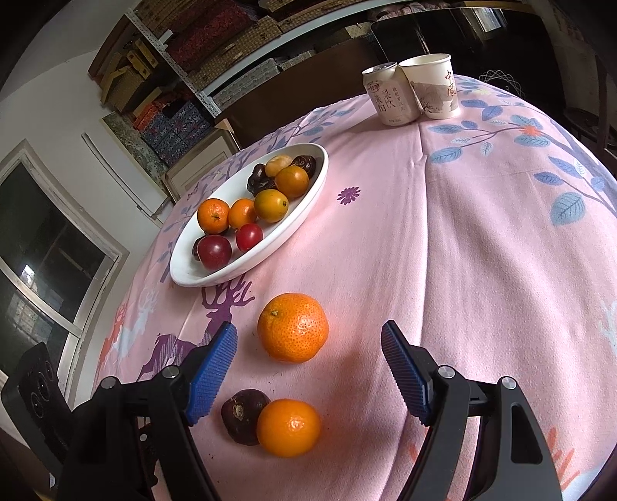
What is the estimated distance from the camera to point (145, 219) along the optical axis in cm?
124.7

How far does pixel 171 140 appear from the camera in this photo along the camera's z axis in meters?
1.217

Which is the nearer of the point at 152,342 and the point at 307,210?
the point at 307,210

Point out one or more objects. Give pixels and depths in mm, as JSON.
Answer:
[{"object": "plate", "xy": [185, 269], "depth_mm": 288}, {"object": "can", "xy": [390, 96], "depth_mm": 244}, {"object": "big orange", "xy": [292, 328], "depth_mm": 132}, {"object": "cup", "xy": [433, 87], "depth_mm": 199}, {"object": "purple fruit", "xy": [242, 414], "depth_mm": 127}]

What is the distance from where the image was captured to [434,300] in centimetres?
12.8

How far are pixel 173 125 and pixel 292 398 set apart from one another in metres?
1.633

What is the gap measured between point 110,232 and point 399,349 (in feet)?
5.072

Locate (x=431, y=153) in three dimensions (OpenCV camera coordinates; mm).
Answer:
(126, -114, 205)

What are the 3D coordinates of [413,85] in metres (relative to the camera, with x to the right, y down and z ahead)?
(0.132, -0.226, 0.219)

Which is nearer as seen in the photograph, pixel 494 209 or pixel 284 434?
pixel 284 434

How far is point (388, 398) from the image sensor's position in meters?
0.108

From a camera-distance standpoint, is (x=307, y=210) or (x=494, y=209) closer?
(x=494, y=209)

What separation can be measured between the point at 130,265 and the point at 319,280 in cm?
141.6

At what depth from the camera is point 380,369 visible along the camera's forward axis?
0.396ft

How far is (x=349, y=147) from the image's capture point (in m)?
0.301

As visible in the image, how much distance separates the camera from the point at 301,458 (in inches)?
4.18

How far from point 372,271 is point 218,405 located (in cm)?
16.4

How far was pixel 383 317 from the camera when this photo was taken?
0.140 metres
